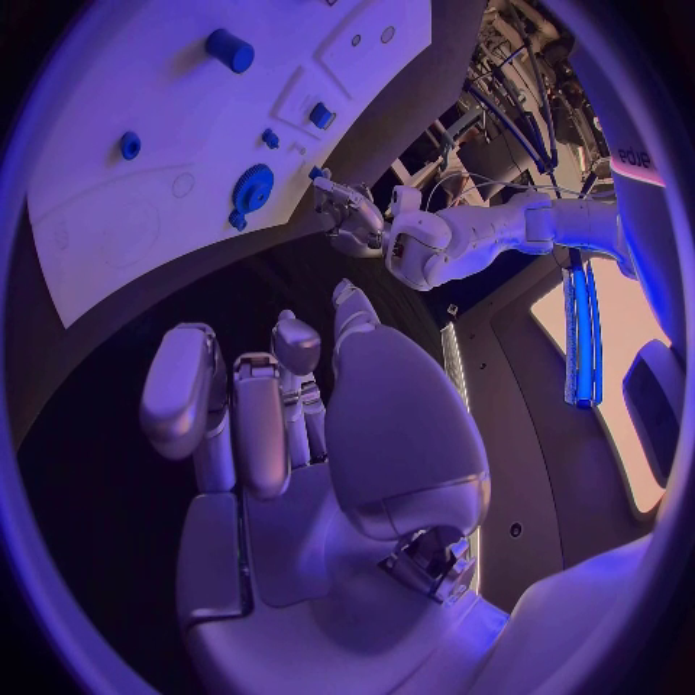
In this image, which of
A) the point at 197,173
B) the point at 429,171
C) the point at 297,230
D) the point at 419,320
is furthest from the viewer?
the point at 419,320

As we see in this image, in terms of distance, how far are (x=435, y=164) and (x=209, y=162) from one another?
165.7 centimetres

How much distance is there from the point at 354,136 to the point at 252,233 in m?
0.238

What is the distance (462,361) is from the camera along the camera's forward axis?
2080 mm

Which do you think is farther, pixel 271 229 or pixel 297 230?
pixel 297 230

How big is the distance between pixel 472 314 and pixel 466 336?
1.216 feet

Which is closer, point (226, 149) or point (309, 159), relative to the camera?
point (226, 149)

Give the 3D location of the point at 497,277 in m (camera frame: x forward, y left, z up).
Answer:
(2.256, -2.270, 0.819)

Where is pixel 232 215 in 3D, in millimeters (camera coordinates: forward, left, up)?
(215, 147, 142)

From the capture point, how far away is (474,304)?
248.1 centimetres

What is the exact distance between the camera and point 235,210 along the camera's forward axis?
0.705 feet

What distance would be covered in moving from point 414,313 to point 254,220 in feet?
7.764

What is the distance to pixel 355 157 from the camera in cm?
35.5

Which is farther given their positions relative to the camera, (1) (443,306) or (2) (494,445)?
(1) (443,306)

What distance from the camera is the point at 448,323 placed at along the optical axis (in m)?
2.672

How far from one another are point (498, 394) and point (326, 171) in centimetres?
197.6

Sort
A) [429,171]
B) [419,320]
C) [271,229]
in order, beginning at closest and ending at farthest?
[271,229], [429,171], [419,320]

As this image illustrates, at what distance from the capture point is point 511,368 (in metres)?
1.477

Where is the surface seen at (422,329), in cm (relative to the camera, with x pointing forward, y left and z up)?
(237.6, -102.4, 18.3)

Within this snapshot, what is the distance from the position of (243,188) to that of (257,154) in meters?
0.037

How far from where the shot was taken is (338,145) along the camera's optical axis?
0.901 ft

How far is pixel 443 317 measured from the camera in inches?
104.57

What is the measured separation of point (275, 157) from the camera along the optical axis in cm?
19.8
